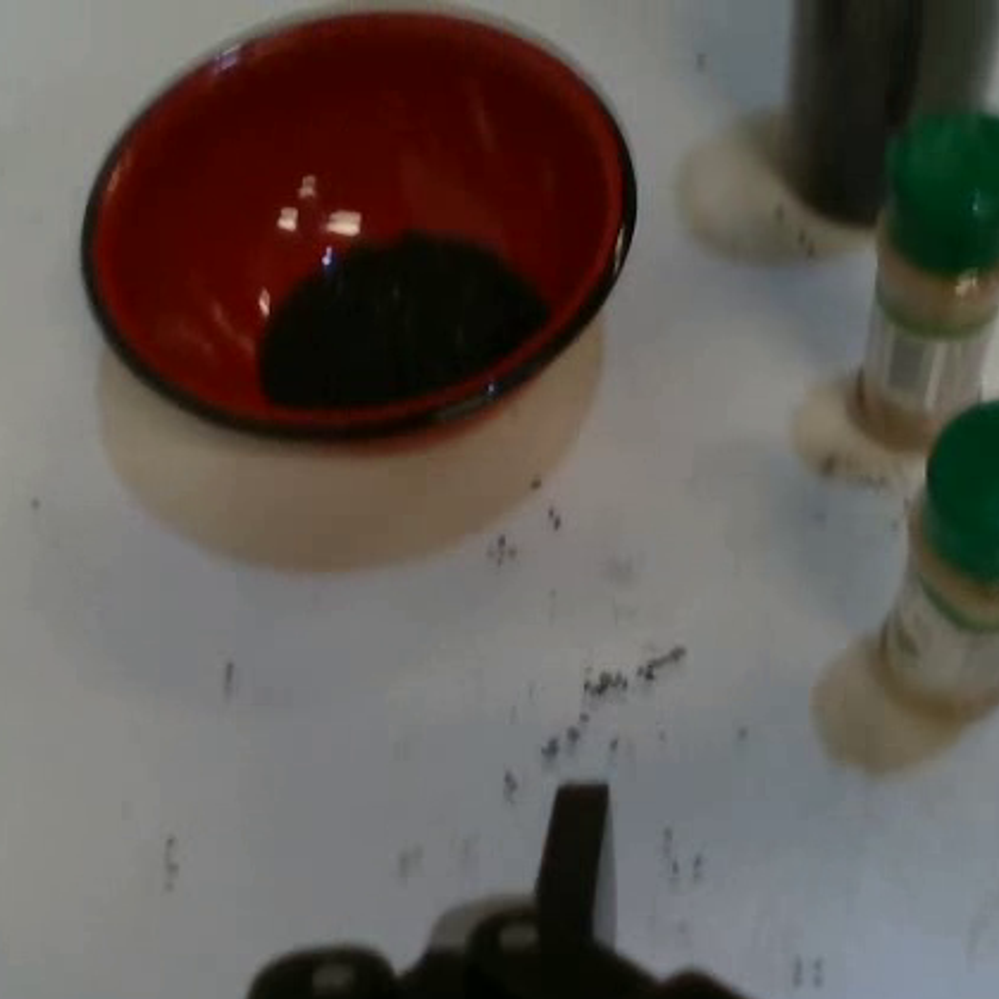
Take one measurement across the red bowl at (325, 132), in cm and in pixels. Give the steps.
Actual size: about 15.3 cm
Opposite edges: (84, 225), (633, 225)
Apparent size = 633 - 84 = 549 px
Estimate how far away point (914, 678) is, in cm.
38.5
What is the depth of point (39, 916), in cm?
37.8
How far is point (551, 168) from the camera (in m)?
0.444
